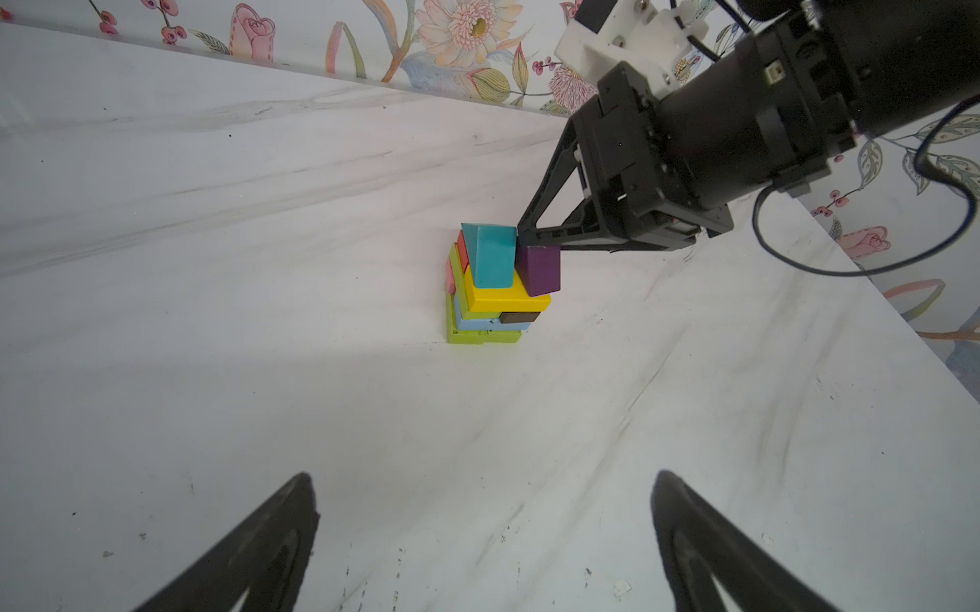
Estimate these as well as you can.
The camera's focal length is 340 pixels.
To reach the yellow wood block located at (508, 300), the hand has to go right.
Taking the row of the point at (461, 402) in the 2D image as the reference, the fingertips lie below it.
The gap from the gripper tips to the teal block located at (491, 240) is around 7 inches.
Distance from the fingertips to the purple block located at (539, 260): 7 inches.
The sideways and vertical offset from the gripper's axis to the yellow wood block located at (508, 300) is 1 inch to the right and 1 inch down.
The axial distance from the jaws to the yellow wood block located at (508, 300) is 6 inches.
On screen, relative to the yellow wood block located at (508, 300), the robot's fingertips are lower.
